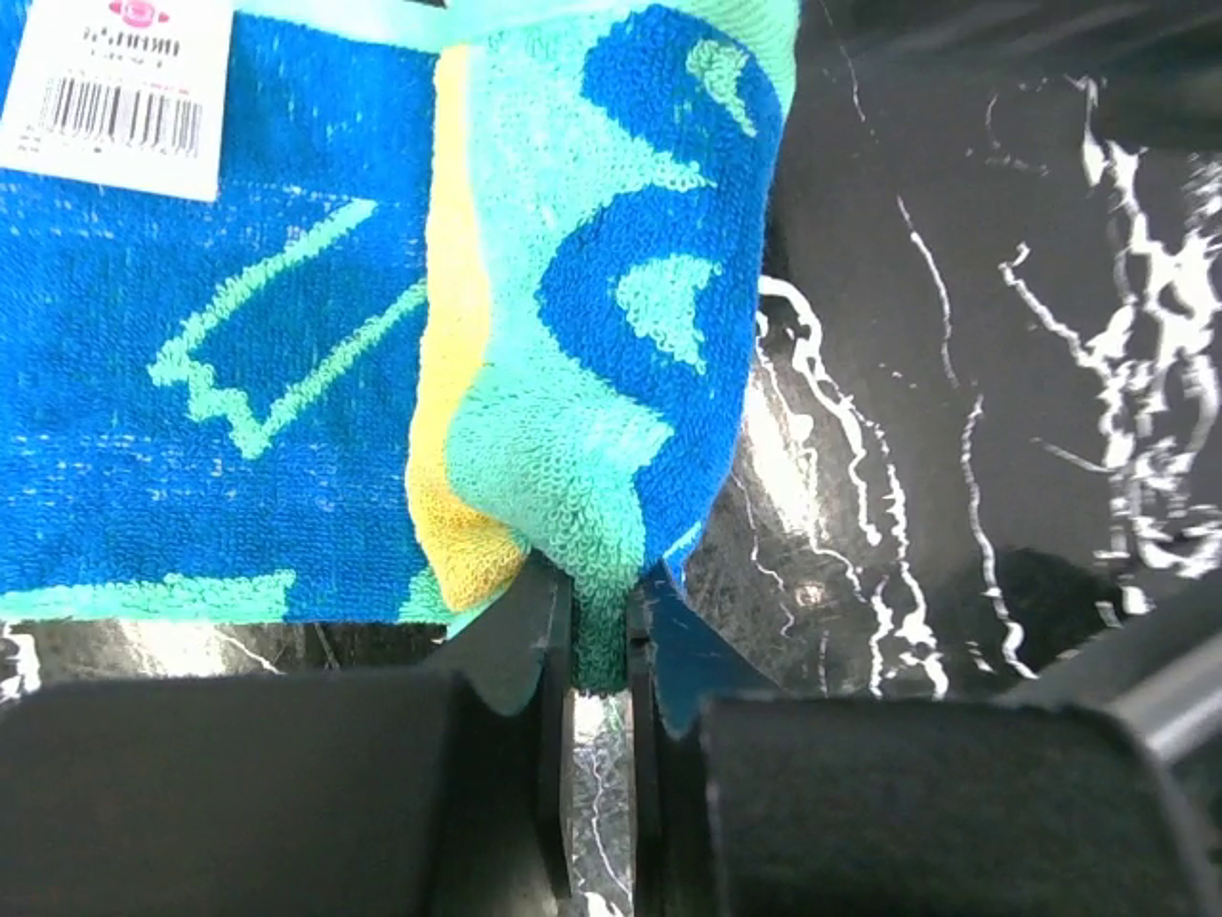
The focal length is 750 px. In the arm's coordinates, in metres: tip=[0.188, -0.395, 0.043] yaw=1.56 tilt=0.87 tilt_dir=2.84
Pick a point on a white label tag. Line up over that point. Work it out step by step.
White label tag: at (117, 90)
Where the gripper would land: (569, 543)
Gap right in the image ≈ -0.090 m
Gap up in the image ≈ 0.090 m
Image right, in the arm's axes = (cos(yaw), sin(yaw)) = (cos(1.56), sin(1.56)) = (0.011, 1.000)
Image up, in the arm's axes = (-sin(yaw), cos(yaw)) = (-1.000, 0.011)
Move = gap right * image right + gap up * image up = -0.090 * (0.011, 1.000) + 0.090 * (-1.000, 0.011) = (-0.091, -0.089) m
Goal = tip + move = (0.188, -0.395) + (-0.091, -0.089) = (0.097, -0.484) m
Length of the move = sqrt((-0.091)^2 + (-0.089)^2) = 0.127 m
Lined up already (within 0.02 m)? 0.127 >= 0.02, so no
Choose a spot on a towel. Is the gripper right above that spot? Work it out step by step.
Towel: at (604, 153)
Where the gripper would land: (569, 543)
Gap right in the image ≈ -0.003 m
Gap up in the image ≈ 0.079 m
Image right, in the arm's axes = (cos(yaw), sin(yaw)) = (cos(1.56), sin(1.56)) = (0.011, 1.000)
Image up, in the arm's axes = (-sin(yaw), cos(yaw)) = (-1.000, 0.011)
Move = gap right * image right + gap up * image up = -0.003 * (0.011, 1.000) + 0.079 * (-1.000, 0.011) = (-0.079, -0.002) m
Goal = tip + move = (0.188, -0.395) + (-0.079, -0.002) = (0.109, -0.397) m
Length of the move = sqrt((-0.079)^2 + (-0.002)^2) = 0.079 m
Lined up (within 0.02 m)? 0.079 >= 0.02, so no
